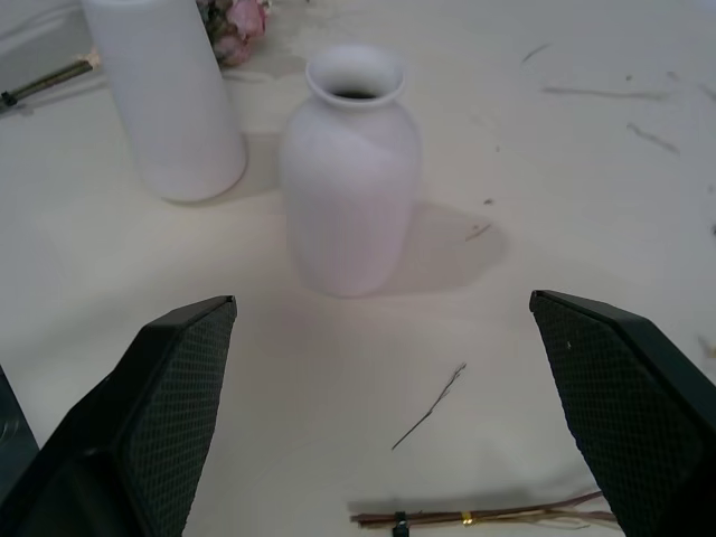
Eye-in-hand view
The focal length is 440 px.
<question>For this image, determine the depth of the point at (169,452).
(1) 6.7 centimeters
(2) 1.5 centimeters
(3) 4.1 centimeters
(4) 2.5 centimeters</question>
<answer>(1)</answer>
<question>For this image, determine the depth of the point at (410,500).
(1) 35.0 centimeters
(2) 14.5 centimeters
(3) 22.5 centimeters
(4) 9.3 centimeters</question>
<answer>(3)</answer>
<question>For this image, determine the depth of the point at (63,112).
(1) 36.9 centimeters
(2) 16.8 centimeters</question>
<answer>(1)</answer>
